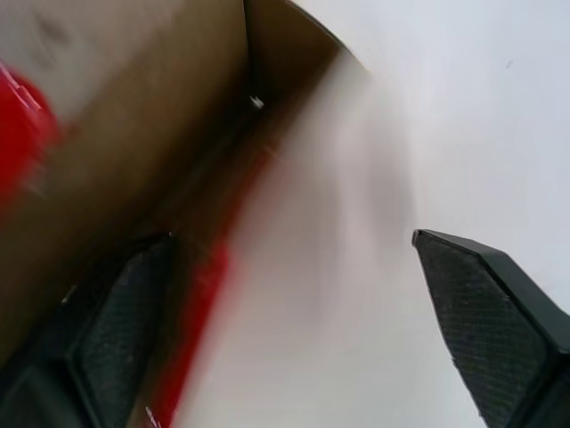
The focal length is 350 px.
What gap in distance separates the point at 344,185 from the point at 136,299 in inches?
3.32

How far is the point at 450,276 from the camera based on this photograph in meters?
0.08

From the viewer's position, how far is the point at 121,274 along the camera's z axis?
6.8cm

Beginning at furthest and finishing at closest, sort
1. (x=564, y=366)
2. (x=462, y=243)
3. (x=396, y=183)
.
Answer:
(x=396, y=183)
(x=462, y=243)
(x=564, y=366)

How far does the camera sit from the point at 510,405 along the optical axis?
0.206 ft

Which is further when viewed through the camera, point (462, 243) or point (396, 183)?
point (396, 183)

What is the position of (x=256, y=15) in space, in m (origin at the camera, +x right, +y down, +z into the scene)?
(-0.006, -0.052, 0.093)

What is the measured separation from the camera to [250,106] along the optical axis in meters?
0.12

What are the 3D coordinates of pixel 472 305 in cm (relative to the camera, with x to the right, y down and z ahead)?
(4.1, 1.9, 7.3)

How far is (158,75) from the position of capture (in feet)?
0.25

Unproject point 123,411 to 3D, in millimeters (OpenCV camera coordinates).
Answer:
(-31, 39, 69)

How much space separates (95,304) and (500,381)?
75 millimetres

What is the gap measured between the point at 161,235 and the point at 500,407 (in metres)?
0.08

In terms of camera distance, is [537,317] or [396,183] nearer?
[537,317]

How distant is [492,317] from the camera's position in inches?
2.62

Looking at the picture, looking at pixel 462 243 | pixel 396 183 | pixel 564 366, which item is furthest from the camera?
pixel 396 183

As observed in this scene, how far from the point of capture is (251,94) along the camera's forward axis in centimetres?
11.6

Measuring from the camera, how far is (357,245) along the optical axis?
123mm

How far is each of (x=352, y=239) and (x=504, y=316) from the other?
6.3 centimetres

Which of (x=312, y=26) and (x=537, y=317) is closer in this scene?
(x=537, y=317)

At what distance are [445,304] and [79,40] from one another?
0.309ft

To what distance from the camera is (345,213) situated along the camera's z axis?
0.417 feet

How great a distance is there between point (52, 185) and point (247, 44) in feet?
0.21
